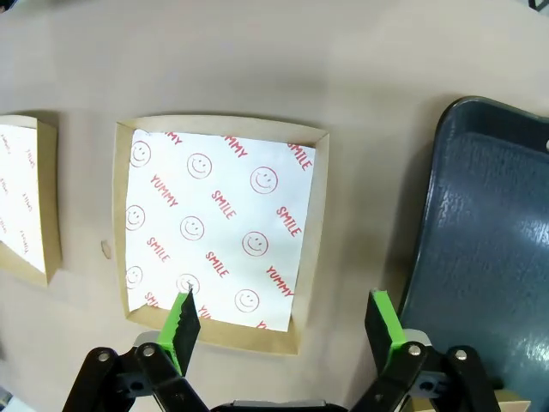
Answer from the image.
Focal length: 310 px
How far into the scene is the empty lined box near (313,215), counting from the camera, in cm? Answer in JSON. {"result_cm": 19.3}
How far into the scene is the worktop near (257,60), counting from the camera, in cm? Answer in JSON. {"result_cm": 18.3}
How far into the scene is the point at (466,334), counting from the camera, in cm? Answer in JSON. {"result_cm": 20.0}
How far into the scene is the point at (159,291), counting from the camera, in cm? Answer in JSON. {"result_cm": 22.5}
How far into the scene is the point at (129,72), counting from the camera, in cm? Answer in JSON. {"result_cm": 19.4}
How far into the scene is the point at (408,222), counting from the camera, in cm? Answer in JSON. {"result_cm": 19.4}
